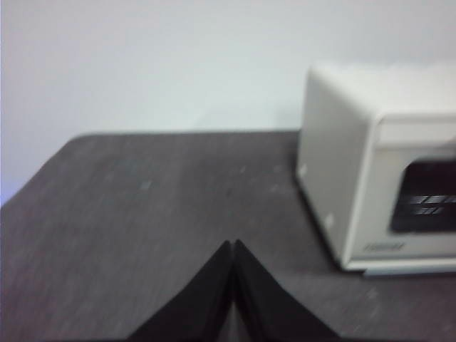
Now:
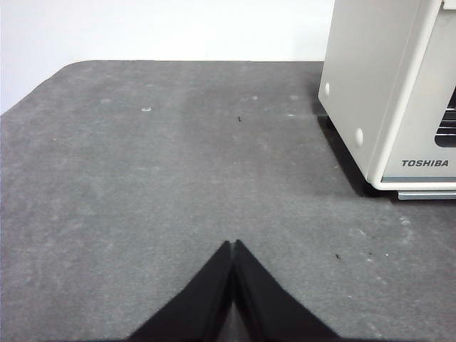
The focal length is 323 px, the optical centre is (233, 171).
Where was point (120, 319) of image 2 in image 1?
out of view
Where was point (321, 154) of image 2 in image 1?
[301, 228]
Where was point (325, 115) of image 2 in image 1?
[303, 190]
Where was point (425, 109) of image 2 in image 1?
[377, 206]
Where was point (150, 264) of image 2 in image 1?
out of view
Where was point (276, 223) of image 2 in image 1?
hidden
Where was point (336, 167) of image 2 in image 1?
[314, 241]
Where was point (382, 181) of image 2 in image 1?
[350, 261]
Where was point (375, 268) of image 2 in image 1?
out of view
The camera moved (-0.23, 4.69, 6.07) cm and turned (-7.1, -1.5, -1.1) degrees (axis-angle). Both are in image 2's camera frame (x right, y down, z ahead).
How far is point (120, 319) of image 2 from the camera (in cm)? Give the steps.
In image 1: out of view, so can't triangulate
Depth by eye ≈ 22.1 cm
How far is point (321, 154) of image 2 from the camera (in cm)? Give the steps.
In image 1: (301, 228)
Lens distortion: small
With the camera's turn undone = (301, 228) rotated by (7.1, 1.5, 1.1) degrees = (308, 189)
Disparity in y = 189 − 154 = 35 px
Pixels from centre = 189 − 171 = 18 px
Depth = (focal length × move down − pixels from centre × move ahead) / disparity = (323 × 4.69 − 18 × 6.07) / 35 = (1514.87 − 109.26) / 35 = 1405.61 / 35 = 40.2 cm
